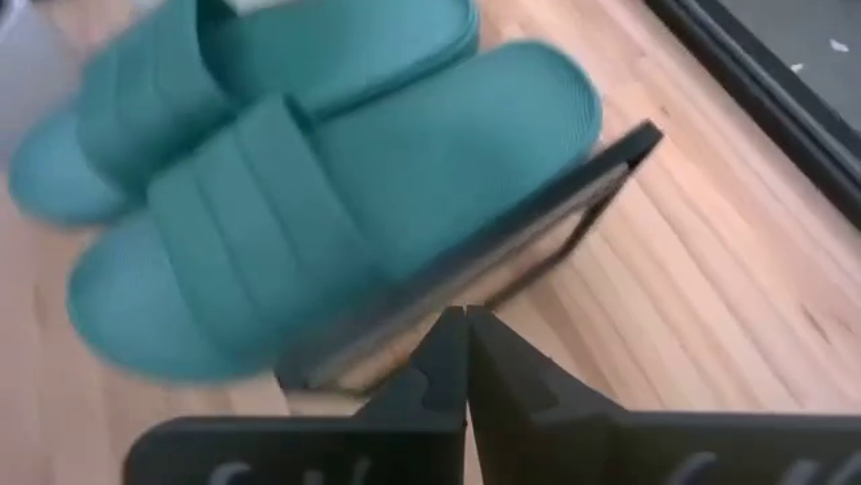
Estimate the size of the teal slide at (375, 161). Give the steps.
Actual size ~ 25.1 cm
Edge pixels: (91, 346), (551, 48)
Size in pixels = sqrt((551 - 91)**2 + (346 - 48)**2) = 548 px
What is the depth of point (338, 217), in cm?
16.1
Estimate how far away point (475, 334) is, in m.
0.088
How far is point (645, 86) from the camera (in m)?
0.426
